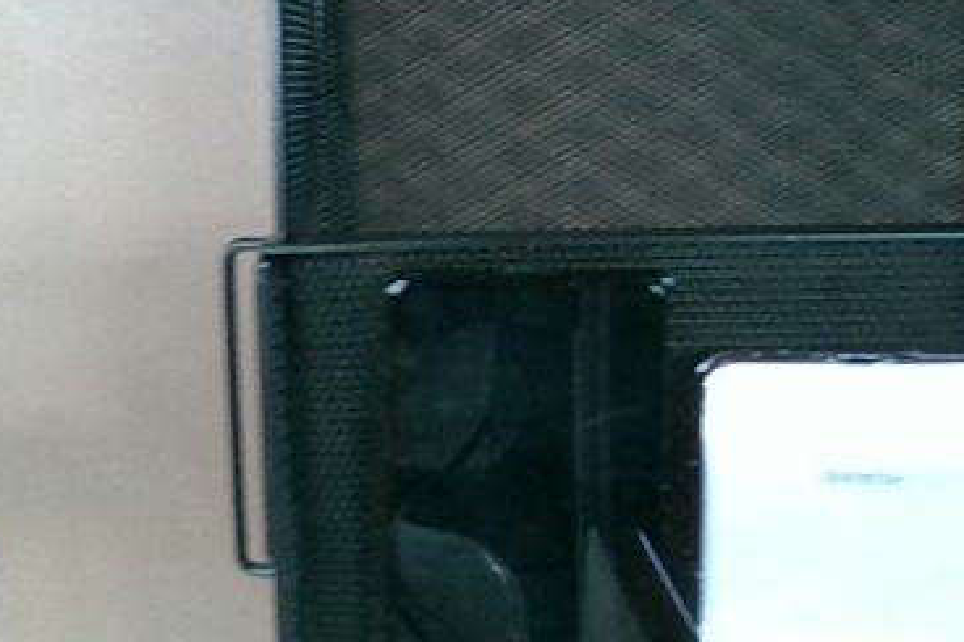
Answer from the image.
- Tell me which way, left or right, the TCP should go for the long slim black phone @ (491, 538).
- Right.
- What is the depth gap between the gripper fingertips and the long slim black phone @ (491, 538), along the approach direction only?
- 9.2 cm.
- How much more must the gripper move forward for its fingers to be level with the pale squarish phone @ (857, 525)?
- 8.0 cm.
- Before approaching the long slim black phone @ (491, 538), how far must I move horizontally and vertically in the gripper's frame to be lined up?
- Right by 4.4 cm / down by 4.2 cm.
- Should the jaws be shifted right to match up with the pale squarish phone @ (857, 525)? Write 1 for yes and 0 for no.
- 1
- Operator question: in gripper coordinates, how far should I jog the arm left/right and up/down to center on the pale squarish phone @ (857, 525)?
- Right by 13.3 cm / down by 3.4 cm.
